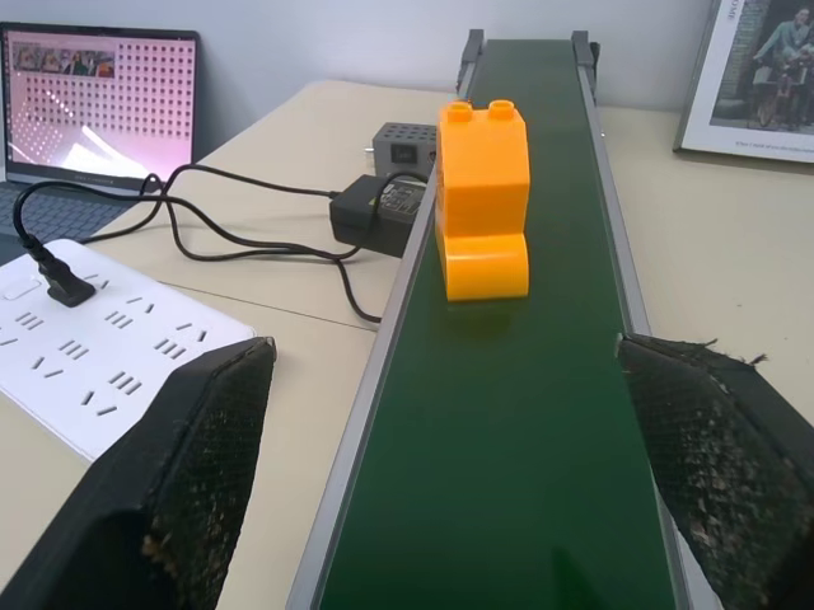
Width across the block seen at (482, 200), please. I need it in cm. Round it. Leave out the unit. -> 4
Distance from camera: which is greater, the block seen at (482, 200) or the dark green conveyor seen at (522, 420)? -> block
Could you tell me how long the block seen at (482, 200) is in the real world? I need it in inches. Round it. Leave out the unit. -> 3
